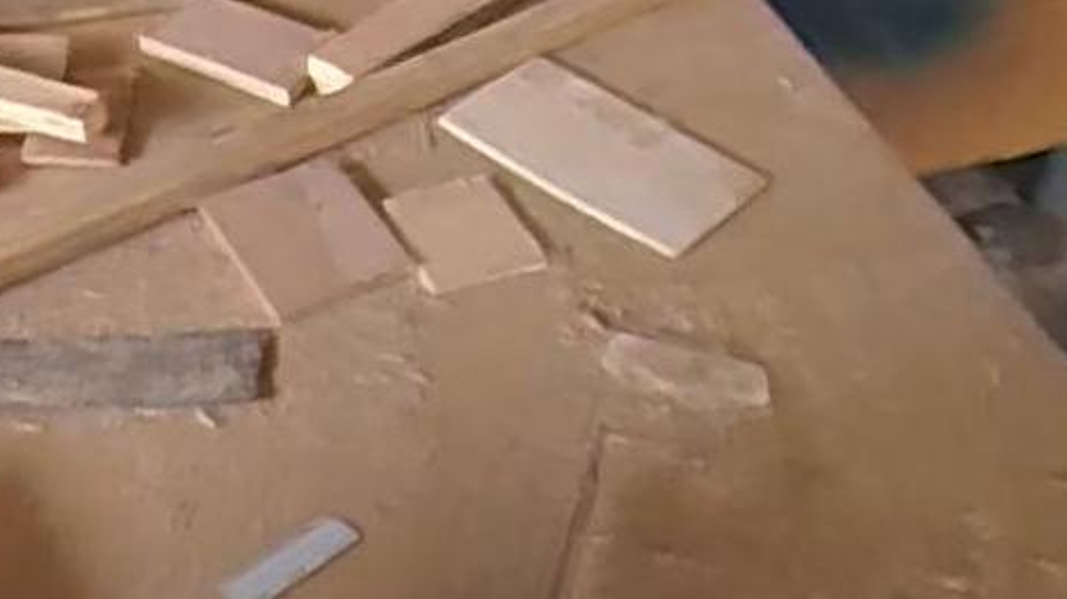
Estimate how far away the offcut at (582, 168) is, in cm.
67.5
